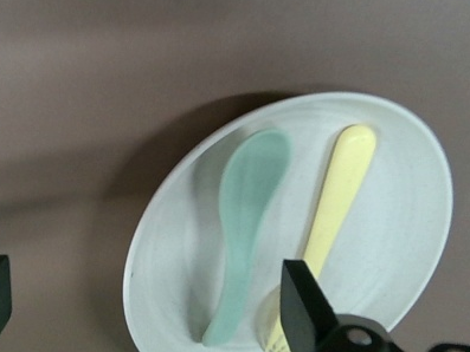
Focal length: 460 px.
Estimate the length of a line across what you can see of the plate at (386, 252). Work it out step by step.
True size ≈ 19.3 cm
Edge pixels: (125, 311), (446, 162)
Size in pixels = sqrt((446 - 125)^2 + (311 - 162)^2) = 354 px
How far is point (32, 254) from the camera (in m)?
0.231
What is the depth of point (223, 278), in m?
0.271
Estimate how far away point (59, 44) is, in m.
0.202
